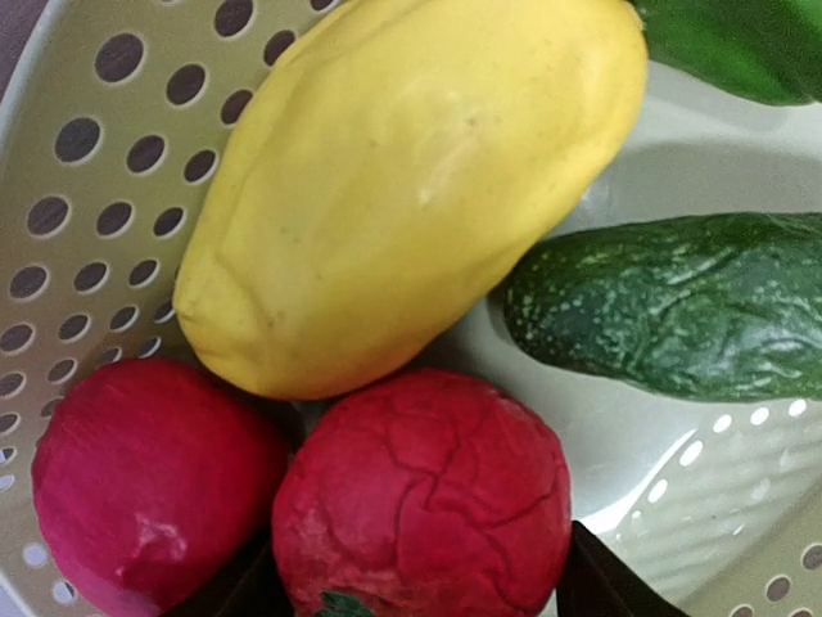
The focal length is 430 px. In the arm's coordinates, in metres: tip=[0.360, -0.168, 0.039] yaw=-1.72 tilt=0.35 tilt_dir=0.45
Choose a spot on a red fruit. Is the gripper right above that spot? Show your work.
Red fruit: at (424, 495)
Going straight down, the gripper lands at: (445, 490)
Offset right in the picture ≈ 0.005 m (measured parallel to the ground, though from here the point appears left of the landing spot)
Offset up in the picture ≈ 0.030 m
Picture right, in the arm's axes = (cos(yaw), sin(yaw)) = (cos(-1.72), sin(-1.72)) = (-0.149, -0.989)
Picture up, in the arm's axes = (-sin(yaw), cos(yaw)) = (0.989, -0.149)
Move = offset right * picture right + offset up * picture up = 0.005 * (-0.149, -0.989) + 0.030 * (0.989, -0.149) = (0.029, -0.009) m
New position = tip + move = (0.360, -0.168) + (0.029, -0.009) = (0.389, -0.177) m
Distance to move = sqrt(0.029^2 + (-0.009)^2) = 0.030 m
Lined up (within 0.02 m)? 0.030 >= 0.02, so no
